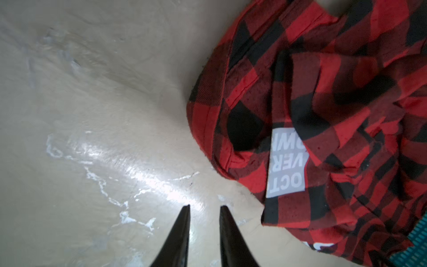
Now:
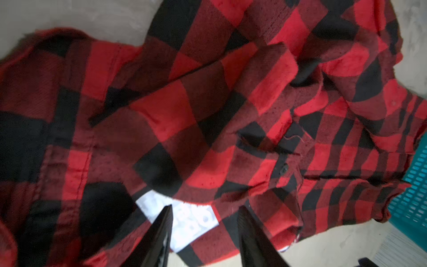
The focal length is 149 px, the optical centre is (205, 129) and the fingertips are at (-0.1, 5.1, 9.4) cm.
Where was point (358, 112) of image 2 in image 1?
[407, 153]
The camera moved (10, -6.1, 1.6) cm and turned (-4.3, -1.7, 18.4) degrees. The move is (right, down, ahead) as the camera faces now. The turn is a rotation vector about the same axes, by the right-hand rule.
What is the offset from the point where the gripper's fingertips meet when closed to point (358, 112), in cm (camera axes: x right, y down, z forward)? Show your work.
Match in image 1: (407, 153)
Lens distortion: small
Without the rotation = (407, 153) rotated by (4.3, 1.7, -18.4) degrees = (417, 74)
Shift in x = 417 - 358 = 59 px
Pixels from centre = 417 - 205 = 212 px
Depth = (focal length · move right - pixels from centre · move ahead) / shift = (149 · 10 - 212 · 1.6) / 59 = (1490 - 339.2) / 59 = 1150.8 / 59 = 19.5 cm
Right of the camera ≈ 20.1 cm
Down from the camera ≈ -2.0 cm
From the fingertips = (right, down, depth) - fingertips = (20.1, -2.0, 19.5) - (-0.1, 5.1, 9.4) = (20.2, -7.1, 10.1) cm
Between the fingers? no
